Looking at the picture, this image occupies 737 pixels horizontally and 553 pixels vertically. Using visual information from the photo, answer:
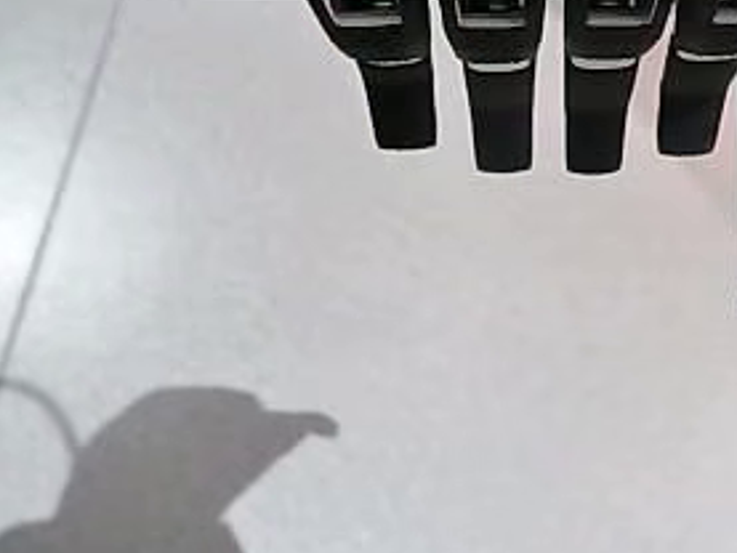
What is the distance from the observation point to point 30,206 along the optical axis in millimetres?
629

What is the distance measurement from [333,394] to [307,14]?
0.34 meters

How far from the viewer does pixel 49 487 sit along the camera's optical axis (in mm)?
556

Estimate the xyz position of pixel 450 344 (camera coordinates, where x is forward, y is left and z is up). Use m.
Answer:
(0.665, -0.063, -0.052)

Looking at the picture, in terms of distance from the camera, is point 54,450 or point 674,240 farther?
point 674,240

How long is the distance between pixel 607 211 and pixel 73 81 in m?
0.45

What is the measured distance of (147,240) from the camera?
636 millimetres

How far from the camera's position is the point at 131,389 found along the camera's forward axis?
0.59 meters

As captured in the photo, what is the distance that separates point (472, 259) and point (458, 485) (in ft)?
0.61

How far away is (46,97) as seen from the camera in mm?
667

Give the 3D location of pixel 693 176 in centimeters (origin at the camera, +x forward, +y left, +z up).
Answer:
(82.8, -32.6, 10.0)

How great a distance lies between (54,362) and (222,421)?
0.344 feet

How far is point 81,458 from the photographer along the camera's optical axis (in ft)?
1.86

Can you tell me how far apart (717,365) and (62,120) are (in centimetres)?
55.6

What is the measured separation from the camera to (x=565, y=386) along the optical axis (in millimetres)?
676

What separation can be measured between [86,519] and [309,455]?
0.427 feet

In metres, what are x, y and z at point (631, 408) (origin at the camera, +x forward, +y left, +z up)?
(0.685, -0.213, -0.109)

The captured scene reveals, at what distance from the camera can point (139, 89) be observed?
68.8cm

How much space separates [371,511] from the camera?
1.941 feet
